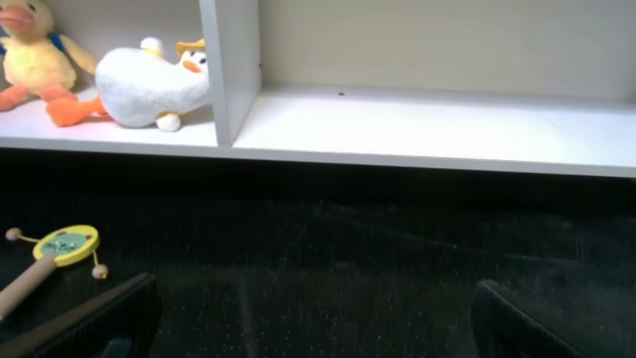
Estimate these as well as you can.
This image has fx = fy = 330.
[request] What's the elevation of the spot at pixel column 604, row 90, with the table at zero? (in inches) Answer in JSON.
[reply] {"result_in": 4.0}
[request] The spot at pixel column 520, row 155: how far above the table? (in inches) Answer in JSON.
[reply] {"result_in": 3.6}
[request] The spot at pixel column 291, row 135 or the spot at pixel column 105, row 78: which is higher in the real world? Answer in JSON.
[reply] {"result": "spot at pixel column 105, row 78"}
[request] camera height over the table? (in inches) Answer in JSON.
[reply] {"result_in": 9.4}
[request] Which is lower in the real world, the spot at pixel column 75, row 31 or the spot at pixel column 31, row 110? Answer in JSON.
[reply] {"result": "spot at pixel column 31, row 110"}
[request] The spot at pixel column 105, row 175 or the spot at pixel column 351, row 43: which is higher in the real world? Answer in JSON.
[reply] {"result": "spot at pixel column 351, row 43"}
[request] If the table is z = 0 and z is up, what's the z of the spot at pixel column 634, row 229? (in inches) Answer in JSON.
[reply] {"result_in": 0.0}
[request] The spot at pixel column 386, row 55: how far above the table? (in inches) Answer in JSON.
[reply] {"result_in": 5.4}
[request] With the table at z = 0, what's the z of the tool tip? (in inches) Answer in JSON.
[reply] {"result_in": 6.2}
